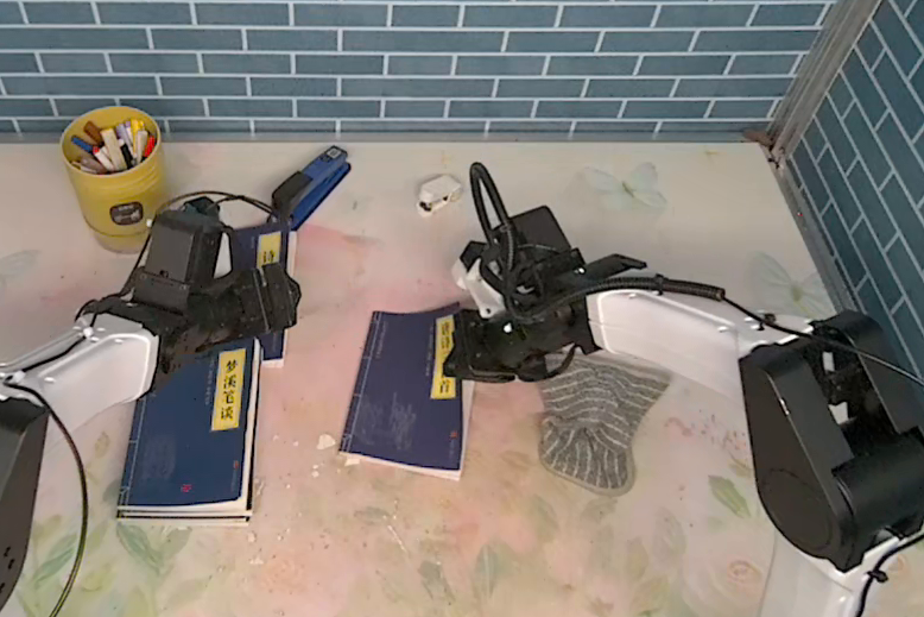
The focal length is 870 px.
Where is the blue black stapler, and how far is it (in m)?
(299, 194), 1.119 m
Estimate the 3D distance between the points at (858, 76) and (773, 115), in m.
0.150
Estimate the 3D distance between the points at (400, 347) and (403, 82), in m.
0.381
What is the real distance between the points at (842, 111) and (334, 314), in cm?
72.1
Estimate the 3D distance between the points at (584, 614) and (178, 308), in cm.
48.9
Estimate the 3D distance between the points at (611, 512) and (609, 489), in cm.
2.4
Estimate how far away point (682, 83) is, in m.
1.210
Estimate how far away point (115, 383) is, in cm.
63.7
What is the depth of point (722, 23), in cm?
112.1
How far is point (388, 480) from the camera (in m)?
0.919
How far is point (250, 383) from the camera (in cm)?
92.4
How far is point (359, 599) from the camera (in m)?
0.844
